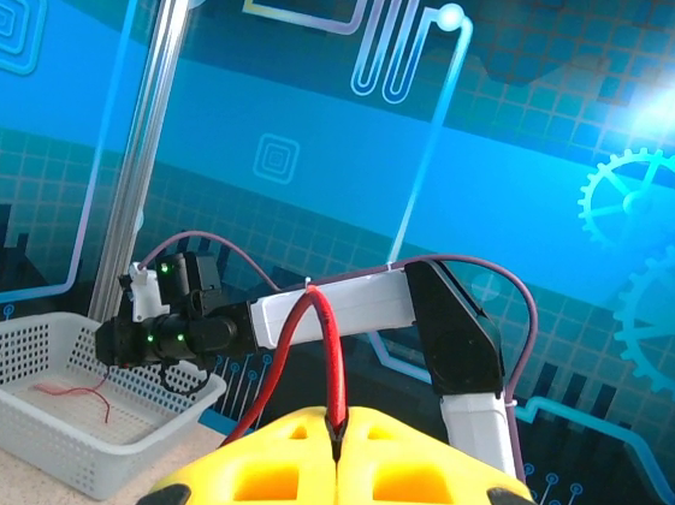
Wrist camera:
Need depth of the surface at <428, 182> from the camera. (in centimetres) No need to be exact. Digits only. 75
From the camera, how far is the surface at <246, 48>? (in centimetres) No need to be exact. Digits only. 81
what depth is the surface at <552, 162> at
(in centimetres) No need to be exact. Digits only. 70
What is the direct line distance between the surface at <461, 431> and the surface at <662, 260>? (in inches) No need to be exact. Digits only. 18
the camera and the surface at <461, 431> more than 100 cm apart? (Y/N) N.
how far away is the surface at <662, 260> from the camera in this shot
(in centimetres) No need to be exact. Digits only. 67
